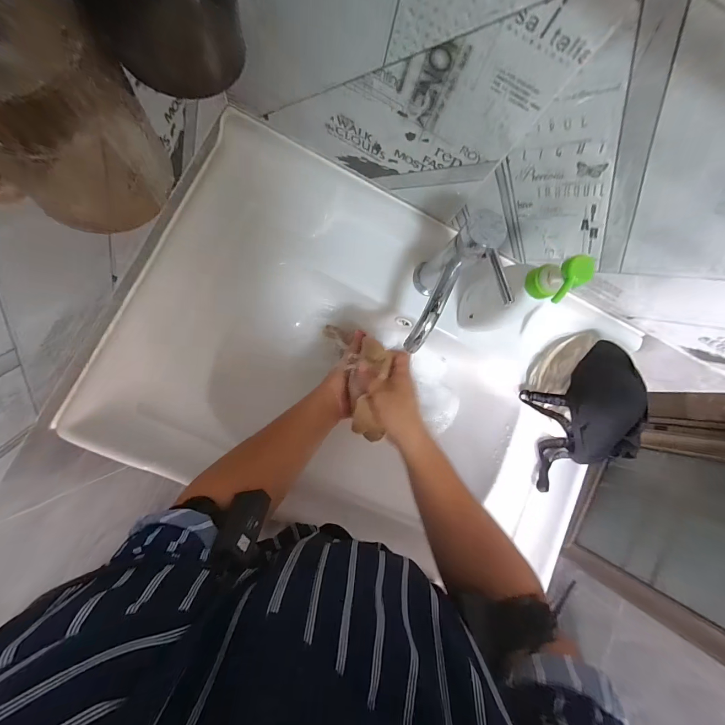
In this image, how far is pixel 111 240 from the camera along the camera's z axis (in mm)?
353

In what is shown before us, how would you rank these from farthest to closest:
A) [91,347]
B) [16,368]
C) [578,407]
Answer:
[578,407]
[91,347]
[16,368]

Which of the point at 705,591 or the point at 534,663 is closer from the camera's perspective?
the point at 534,663

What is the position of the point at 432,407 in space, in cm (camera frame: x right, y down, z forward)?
(13.1, 8.4, 60.1)

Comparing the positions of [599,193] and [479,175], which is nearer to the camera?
[599,193]

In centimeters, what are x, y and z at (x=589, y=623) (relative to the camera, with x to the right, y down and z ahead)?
(84.1, 96.5, 118.4)

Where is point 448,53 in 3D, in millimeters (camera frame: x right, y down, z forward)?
(71, -258, 266)

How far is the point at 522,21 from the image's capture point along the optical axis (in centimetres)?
22.9

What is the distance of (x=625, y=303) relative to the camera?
47.2 cm

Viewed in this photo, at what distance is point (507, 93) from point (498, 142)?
4.9cm

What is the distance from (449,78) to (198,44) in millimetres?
205

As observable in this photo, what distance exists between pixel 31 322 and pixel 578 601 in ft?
5.818

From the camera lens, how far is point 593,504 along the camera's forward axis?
1387 mm

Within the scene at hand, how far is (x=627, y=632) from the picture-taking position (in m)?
1.050

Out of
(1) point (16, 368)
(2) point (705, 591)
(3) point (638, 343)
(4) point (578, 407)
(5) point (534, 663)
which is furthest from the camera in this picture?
(2) point (705, 591)

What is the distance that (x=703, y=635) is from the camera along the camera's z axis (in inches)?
33.94

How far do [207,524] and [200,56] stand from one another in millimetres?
352

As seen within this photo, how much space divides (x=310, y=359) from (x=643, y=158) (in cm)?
47.7

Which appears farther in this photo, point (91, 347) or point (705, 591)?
point (705, 591)

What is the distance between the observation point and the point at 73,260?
317 mm

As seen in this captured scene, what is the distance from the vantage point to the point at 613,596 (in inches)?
43.72

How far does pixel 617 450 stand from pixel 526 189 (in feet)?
1.330

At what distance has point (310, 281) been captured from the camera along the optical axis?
543 mm
